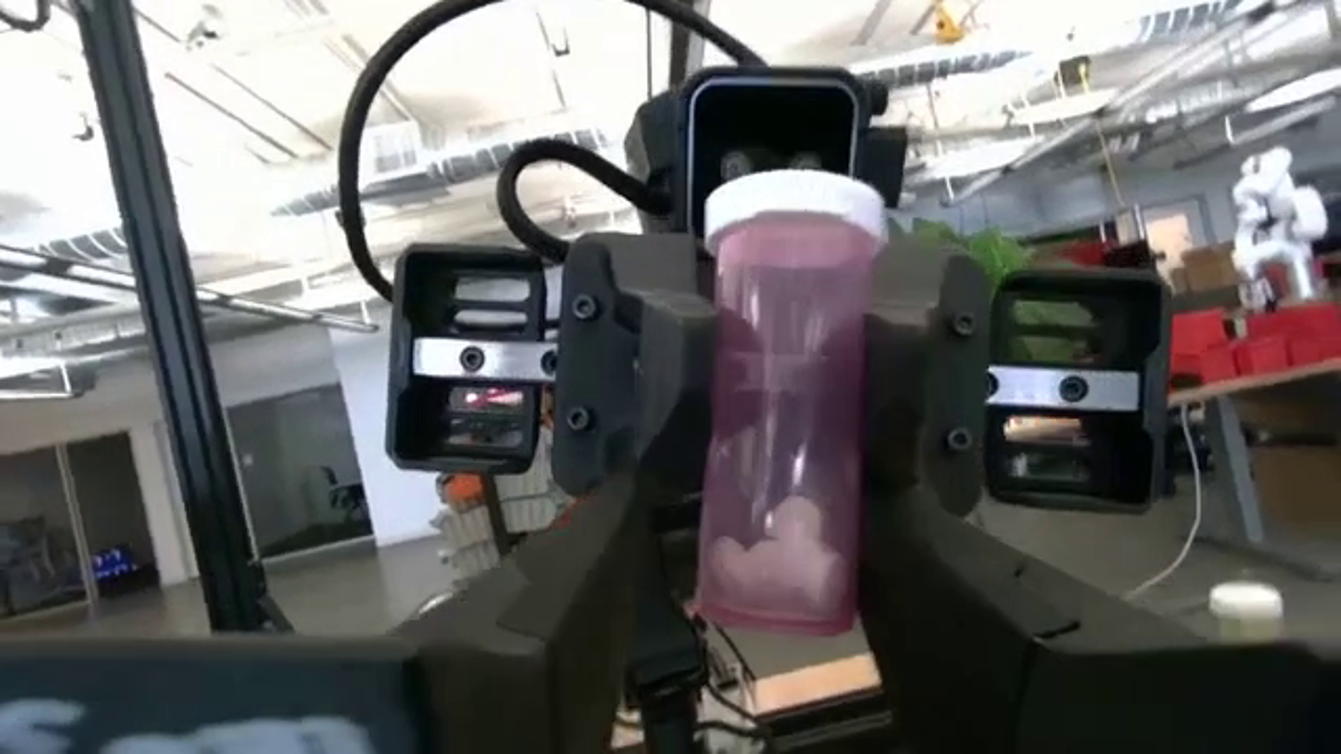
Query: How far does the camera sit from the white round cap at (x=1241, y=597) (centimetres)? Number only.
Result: 33.0
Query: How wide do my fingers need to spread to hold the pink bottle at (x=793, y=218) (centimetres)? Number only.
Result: 2.1
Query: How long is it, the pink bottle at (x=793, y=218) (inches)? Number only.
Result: 2.7
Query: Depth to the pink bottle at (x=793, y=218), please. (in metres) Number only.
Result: 0.098
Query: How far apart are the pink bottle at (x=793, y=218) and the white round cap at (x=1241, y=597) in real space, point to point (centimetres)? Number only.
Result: 37.4
